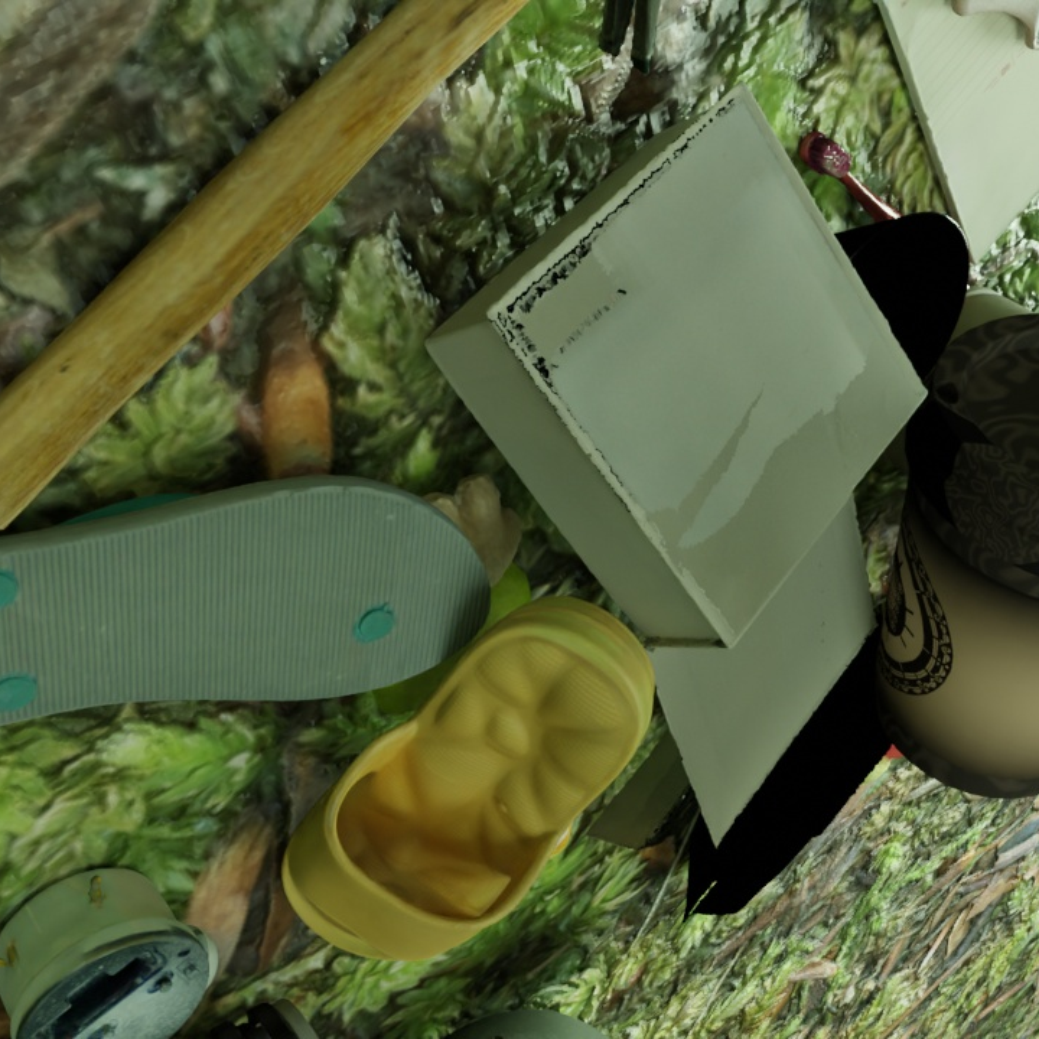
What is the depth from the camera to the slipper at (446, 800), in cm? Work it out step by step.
Opposite edges: (617, 620), (338, 948)
Actual size across the view ≈ 19.1 cm
Size in pixels = √((617 - 338)² + (948 - 620)²) = 431 px
Focal length ≈ 1320 px
Depth = focal length × actual size / size in pixels = 1320 × 19.1 / 431 = 58.5 cm
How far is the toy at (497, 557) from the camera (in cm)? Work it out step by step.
Opposite edges: (480, 476), (416, 710)
Actual size across the view ≈ 11.2 cm
Size in pixels = √((480 - 416)² + (710 - 476)²) = 243 px
Depth = focal length × actual size / size in pixels = 1320 × 11.2 / 243 = 60.8 cm
